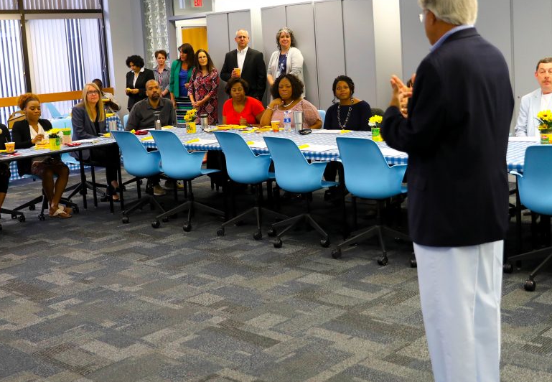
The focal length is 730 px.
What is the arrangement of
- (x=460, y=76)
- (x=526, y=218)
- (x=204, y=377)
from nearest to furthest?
(x=460, y=76) < (x=204, y=377) < (x=526, y=218)

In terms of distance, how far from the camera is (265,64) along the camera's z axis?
10.9 m

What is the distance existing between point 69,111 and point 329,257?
8862mm

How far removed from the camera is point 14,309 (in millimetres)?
4764

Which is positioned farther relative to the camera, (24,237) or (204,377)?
(24,237)

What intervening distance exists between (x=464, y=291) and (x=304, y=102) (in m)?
5.00

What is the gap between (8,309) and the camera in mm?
4773

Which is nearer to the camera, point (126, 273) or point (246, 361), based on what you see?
point (246, 361)

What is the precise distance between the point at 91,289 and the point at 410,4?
18.2 feet

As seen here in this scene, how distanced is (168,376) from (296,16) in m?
7.56

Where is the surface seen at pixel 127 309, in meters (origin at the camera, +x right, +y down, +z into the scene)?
(-0.93, 0.74, 4.61)

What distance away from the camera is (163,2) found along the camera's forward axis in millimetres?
12735

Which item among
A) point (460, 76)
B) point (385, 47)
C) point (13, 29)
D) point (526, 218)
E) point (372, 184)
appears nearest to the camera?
point (460, 76)

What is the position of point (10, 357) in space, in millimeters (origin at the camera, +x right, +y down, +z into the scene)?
(-1404, 883, 3935)

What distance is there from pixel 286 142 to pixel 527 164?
1.90 m

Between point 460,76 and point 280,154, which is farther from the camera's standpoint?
point 280,154

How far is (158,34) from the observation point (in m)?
13.0

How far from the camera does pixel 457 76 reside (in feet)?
8.16

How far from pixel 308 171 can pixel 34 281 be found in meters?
2.19

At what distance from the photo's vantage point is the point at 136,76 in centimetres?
1046

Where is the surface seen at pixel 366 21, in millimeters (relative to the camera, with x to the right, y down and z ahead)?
(1174, -2194, 9502)

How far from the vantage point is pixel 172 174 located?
680 centimetres

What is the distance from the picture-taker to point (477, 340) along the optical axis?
2.77 meters
